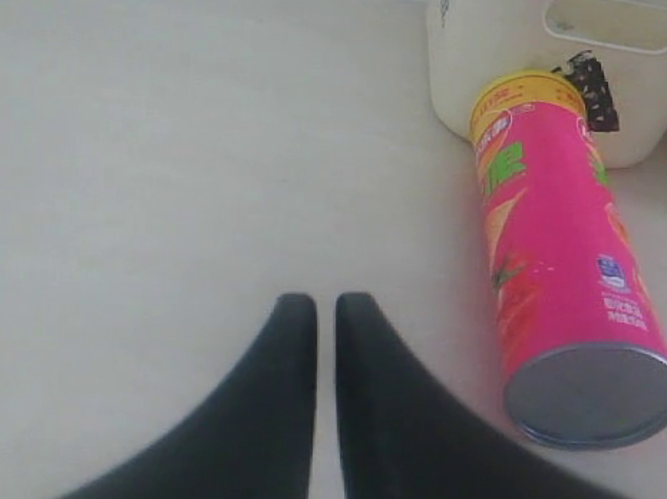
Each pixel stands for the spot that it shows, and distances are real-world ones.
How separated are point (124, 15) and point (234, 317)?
0.312 meters

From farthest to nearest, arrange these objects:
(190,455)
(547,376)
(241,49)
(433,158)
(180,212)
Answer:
(241,49) > (433,158) > (180,212) > (547,376) > (190,455)

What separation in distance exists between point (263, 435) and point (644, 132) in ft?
1.451

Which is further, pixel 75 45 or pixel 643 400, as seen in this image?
pixel 75 45

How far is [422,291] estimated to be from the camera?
0.367 metres

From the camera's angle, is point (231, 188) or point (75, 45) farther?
point (75, 45)

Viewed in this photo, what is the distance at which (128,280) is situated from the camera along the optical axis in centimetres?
34.0

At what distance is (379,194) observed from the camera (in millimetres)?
420

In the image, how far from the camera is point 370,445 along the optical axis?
2.81 inches

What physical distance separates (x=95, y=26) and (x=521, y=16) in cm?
30.7

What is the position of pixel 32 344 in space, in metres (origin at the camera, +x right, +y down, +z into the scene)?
(-0.128, 0.040, 0.307)

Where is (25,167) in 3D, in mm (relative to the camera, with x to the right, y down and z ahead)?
(-169, -45, 387)

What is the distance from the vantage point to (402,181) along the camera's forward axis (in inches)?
17.06

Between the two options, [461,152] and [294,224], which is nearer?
[294,224]

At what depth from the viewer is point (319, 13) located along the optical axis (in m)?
0.590

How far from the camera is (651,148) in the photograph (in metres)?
0.478

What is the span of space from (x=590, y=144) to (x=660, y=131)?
0.376 ft

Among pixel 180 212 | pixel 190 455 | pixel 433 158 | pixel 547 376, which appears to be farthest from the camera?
pixel 433 158

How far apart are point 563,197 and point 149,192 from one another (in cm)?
21.6

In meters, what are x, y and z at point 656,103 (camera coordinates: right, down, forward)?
(0.199, -0.090, 0.433)

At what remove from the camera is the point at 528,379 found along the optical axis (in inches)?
11.42

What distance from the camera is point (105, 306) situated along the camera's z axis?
0.328 metres

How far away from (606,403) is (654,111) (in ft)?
0.739
